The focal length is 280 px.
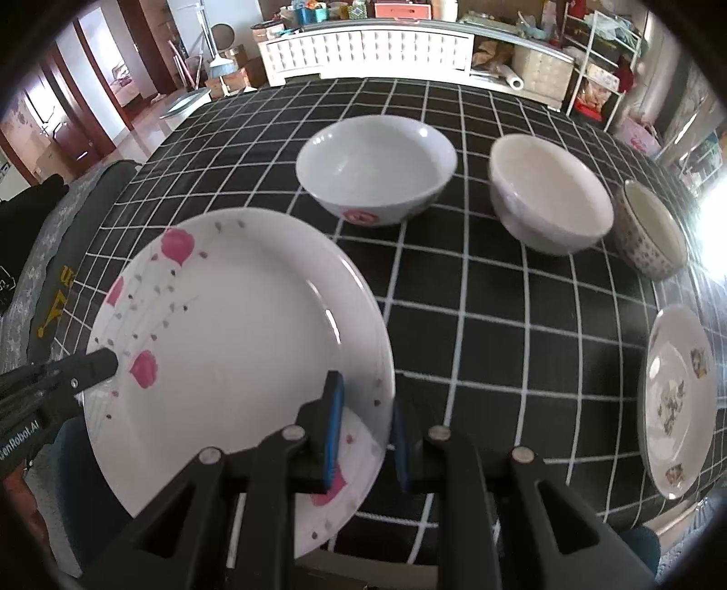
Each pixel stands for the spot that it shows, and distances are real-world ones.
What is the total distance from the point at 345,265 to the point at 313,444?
0.076m

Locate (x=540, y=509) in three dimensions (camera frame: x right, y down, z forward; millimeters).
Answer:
(42, 48, 43)

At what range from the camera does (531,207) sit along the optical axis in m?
0.146

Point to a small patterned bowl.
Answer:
(654, 232)

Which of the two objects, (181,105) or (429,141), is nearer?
(429,141)

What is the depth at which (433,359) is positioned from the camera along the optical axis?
17.1cm

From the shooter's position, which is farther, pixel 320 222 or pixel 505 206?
pixel 320 222

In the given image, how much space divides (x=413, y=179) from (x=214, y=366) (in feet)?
0.642

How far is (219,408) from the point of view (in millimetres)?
127

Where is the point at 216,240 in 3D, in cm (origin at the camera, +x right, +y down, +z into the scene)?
(-8.7, -4.0, 14.4)

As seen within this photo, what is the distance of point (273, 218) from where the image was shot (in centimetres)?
13.3

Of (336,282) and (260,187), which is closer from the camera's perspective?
(336,282)

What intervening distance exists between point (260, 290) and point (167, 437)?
107mm

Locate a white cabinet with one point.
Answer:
(373, 50)

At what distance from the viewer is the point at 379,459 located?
0.095 m

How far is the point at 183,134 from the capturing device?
13.56 inches

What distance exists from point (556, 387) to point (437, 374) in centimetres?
9.0

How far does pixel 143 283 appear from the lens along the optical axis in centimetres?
13.7

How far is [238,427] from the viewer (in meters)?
0.123
